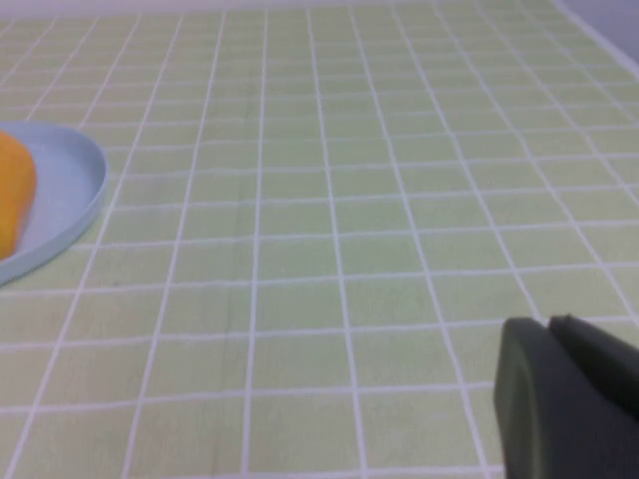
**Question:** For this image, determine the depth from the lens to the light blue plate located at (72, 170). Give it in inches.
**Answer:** 17.2 in.

